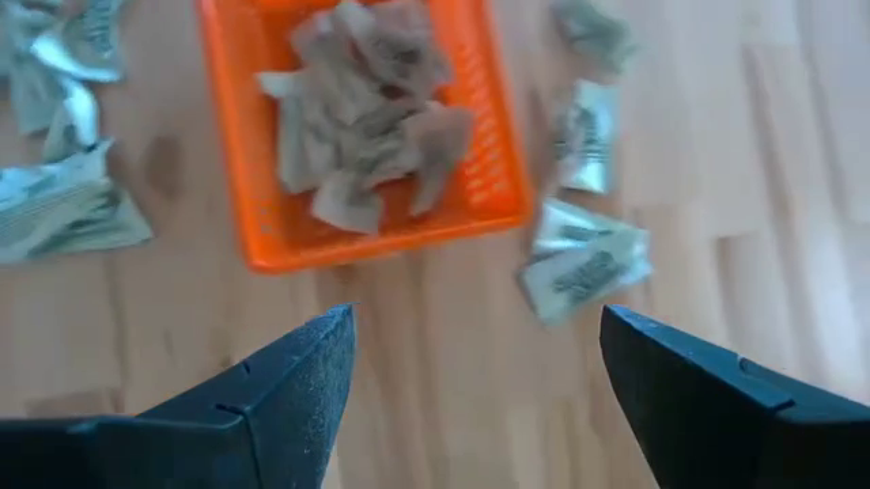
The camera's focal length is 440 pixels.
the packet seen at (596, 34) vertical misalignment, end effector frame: 0.080 m up.
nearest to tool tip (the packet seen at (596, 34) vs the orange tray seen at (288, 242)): The orange tray.
